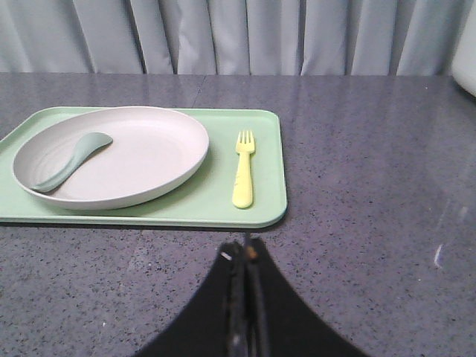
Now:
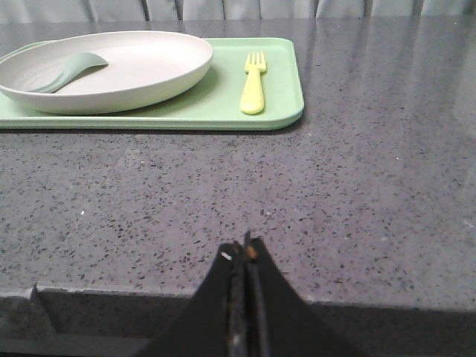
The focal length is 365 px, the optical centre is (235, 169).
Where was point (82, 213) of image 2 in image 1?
[104, 324]
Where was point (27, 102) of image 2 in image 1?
[47, 200]
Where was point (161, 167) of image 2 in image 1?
[165, 271]
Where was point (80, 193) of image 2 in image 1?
[100, 301]
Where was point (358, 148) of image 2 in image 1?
[331, 251]
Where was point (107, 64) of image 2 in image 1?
[113, 141]
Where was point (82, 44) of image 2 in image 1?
[89, 119]
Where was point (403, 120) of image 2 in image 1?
[370, 218]
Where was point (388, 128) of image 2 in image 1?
[357, 227]
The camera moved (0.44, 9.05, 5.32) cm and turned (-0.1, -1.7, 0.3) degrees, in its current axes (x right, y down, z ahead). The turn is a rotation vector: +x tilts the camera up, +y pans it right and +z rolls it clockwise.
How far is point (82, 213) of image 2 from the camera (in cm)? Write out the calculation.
Same point in image 1: (104, 324)
Lens distortion: small
Corrected for the turn = (104, 324) rotated by (0.1, 1.7, -0.3) degrees = (117, 322)
Disparity in y = 322 - 213 = 109 px
Pixels from centre = 322 - 169 = 153 px
Depth = (focal length * move down - pixels from centre * move ahead) / disparity = (365 * 9.05 - 153 * 5.32) / 109 = (3303.25 - 813.96) / 109 = 2489.29 / 109 = 22.8 cm
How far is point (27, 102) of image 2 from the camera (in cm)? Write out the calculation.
Same point in image 1: (47, 200)
Lens distortion: small
Corrected for the turn = (47, 200) rotated by (0.1, 1.7, -0.3) degrees = (61, 200)
Disparity in y = 200 - 102 = 98 px
Pixels from centre = 200 - 169 = 31 px
Depth = (focal length * move down - pixels from centre * move ahead) / disparity = (365 * 9.05 - 31 * 5.32) / 98 = (3303.25 - 164.92) / 98 = 3138.33 / 98 = 32.0 cm
